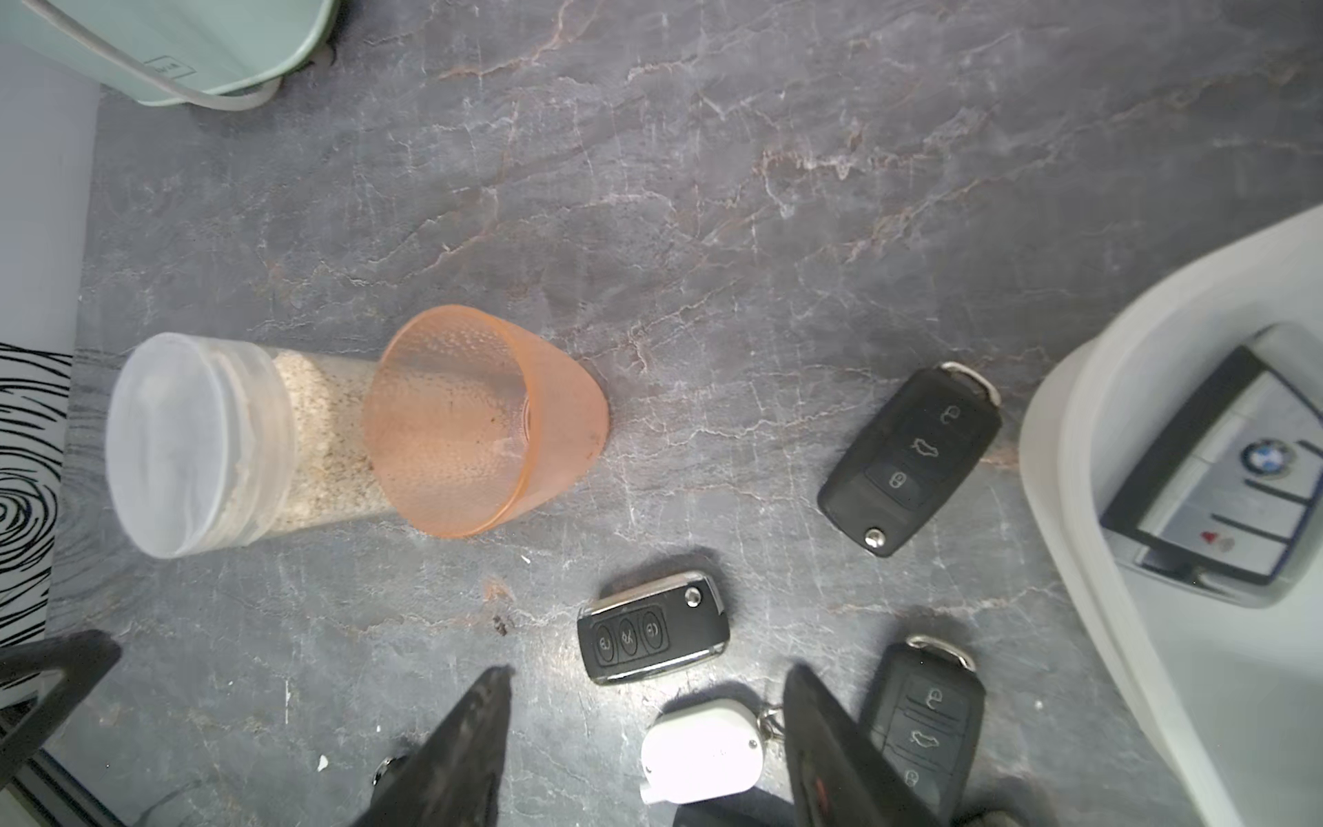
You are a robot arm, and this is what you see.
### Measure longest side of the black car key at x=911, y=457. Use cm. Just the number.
7.2

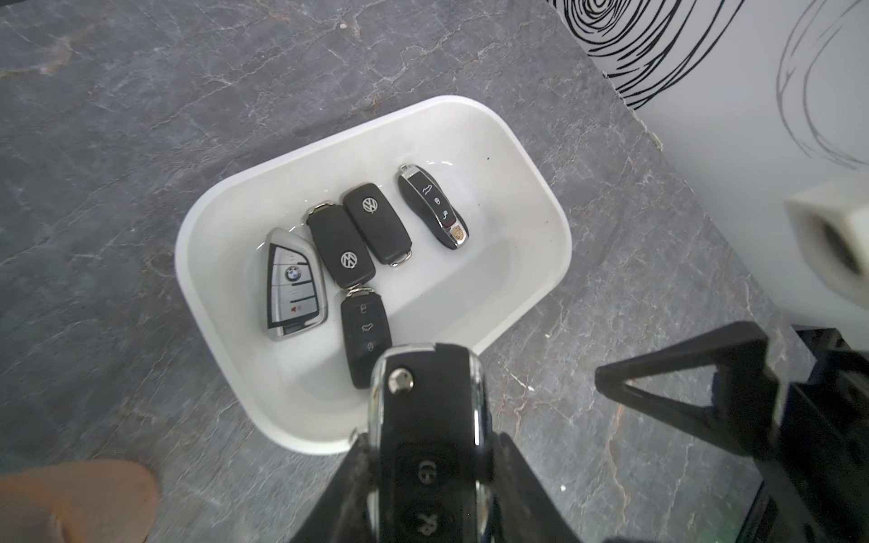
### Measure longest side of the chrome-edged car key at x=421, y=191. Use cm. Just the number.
8.5

